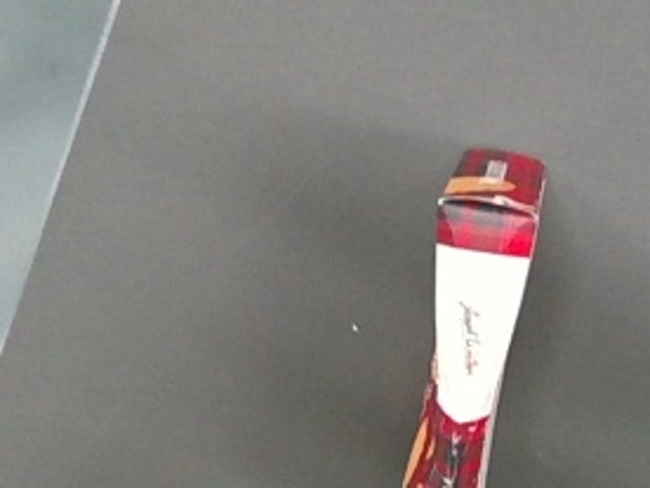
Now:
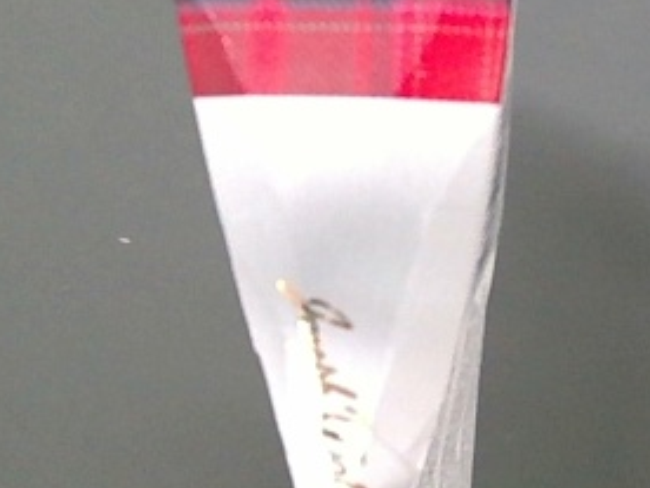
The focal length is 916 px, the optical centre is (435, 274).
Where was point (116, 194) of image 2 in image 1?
[366, 270]
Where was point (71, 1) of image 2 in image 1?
[358, 36]
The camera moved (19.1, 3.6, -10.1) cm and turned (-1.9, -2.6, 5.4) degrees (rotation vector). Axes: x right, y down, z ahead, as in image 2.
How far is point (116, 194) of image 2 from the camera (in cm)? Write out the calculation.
Match in image 1: (366, 270)
Lens distortion: small
Without the rotation = (366, 270) rotated by (1.9, 2.6, -5.4) degrees = (406, 244)
Disparity in x = 406 − 116 = 290 px
Pixels from centre = 406 − 435 = -29 px
Depth = (focal length × move right − pixels from centre × move ahead) ÷ disparity = (916 × 19.1 − (-29) × (-10.1)) ÷ 290 = (17495.6 − 292.9) ÷ 290 = 17202.7 ÷ 290 = 59.3 cm
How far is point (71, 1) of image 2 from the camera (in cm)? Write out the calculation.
Match in image 1: (358, 36)
Lens distortion: small
Without the rotation = (358, 36) rotated by (1.9, 2.6, -5.4) degrees = (376, 11)
Disparity in x = 376 − 71 = 305 px
Pixels from centre = 376 − 435 = -59 px
Depth = (focal length × move right − pixels from centre × move ahead) ÷ disparity = (916 × 19.1 − (-59) × (-10.1)) ÷ 305 = (17495.6 − 595.9) ÷ 305 = 16899.7 ÷ 305 = 55.4 cm
